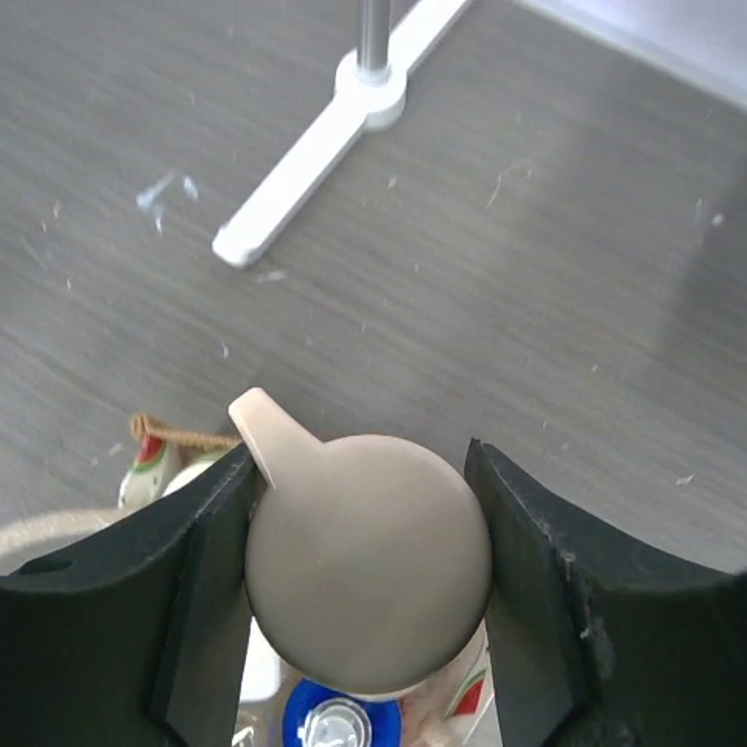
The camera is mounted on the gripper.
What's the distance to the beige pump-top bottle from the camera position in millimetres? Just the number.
115
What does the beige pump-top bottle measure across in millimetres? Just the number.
47
